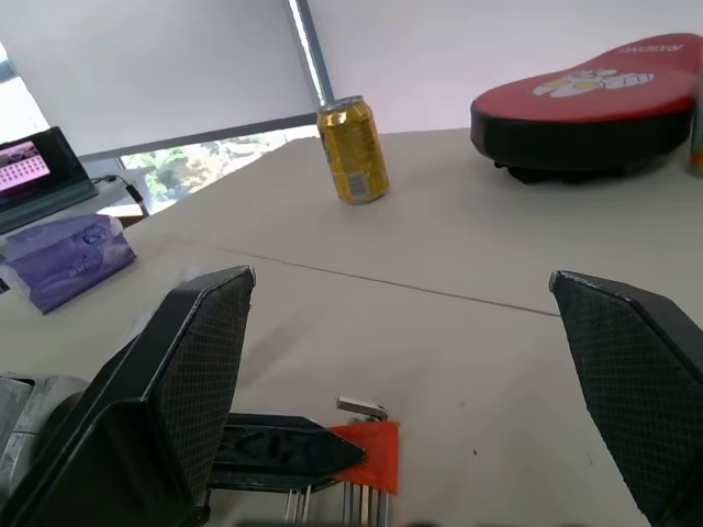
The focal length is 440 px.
**For my depth test, please say which of point 279,149 and point 292,432 is the farther object. Tell me briefly.**
The farther one is point 279,149.

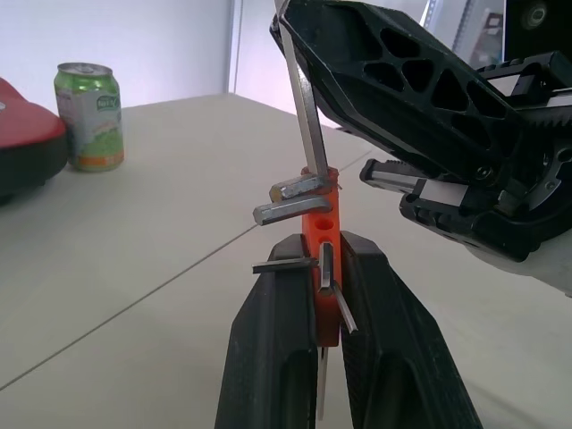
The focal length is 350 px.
**For my depth test, please say which of point 216,266 and point 4,357 is the farther object. Tell me briefly.**
The farther one is point 216,266.

